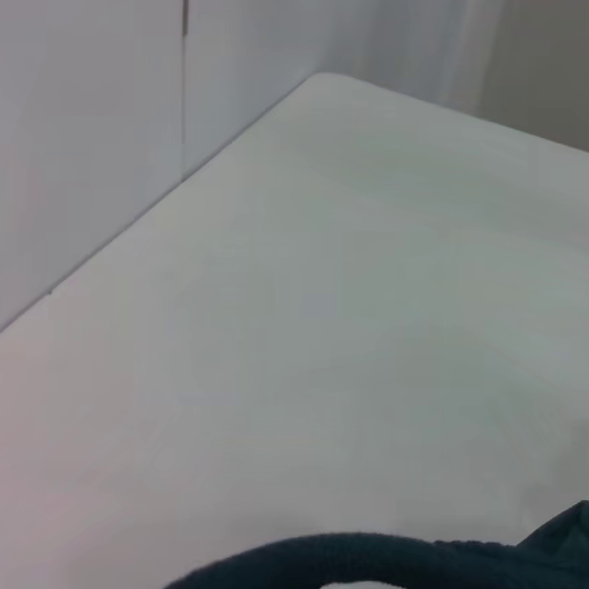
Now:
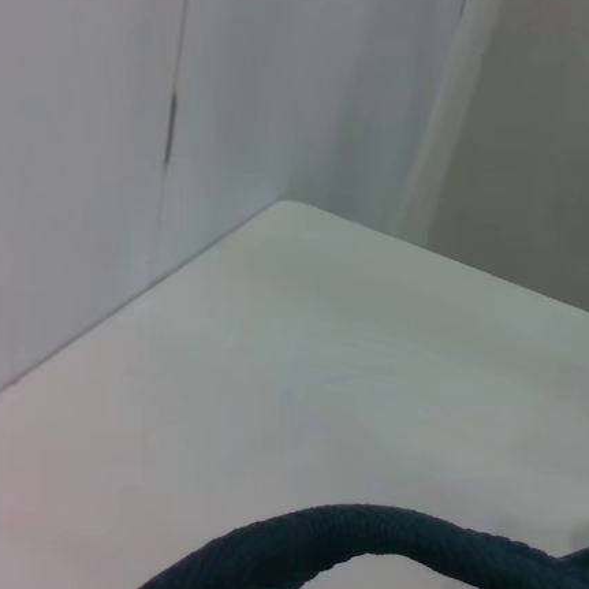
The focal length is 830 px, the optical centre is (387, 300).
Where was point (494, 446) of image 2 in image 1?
[563, 331]
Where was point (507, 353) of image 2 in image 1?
[573, 228]
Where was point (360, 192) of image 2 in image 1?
[402, 58]
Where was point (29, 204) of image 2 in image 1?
[32, 97]
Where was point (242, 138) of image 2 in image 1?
[267, 5]
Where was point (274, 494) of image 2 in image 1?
[330, 397]
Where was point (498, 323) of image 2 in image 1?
[561, 195]
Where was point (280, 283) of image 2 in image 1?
[322, 167]
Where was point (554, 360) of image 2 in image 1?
out of view
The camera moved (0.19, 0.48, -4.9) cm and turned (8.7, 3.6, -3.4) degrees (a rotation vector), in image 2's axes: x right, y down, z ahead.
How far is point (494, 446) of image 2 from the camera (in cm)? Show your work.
Same point in image 1: (563, 331)
Lens distortion: small
Corrected for the turn = (563, 331) rotated by (-8.7, -3.6, 3.4) degrees = (506, 467)
Disparity in y = 467 - 446 = 21 px
Pixels from centre = 467 - 300 = 167 px
Depth = (focal length * move down - pixels from centre * move ahead) / disparity = (830 * 0.48 - 167 * (-4.9)) / 21 = (398.4 - (-818.3)) / 21 = 1216.7 / 21 = 57.9 cm
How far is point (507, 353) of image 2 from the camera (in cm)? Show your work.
Same point in image 1: (573, 228)
Lens distortion: small
Corrected for the turn = (573, 228) rotated by (-8.7, -3.6, 3.4) degrees = (519, 364)
Disparity in x = 519 - 507 = 12 px
Pixels from centre = 519 - 387 = 132 px
Depth = (focal length * move right - pixels from centre * move ahead) / disparity = (830 * 0.19 - 132 * (-4.9)) / 12 = (157.7 - (-646.8)) / 12 = 804.5 / 12 = 67.0 cm
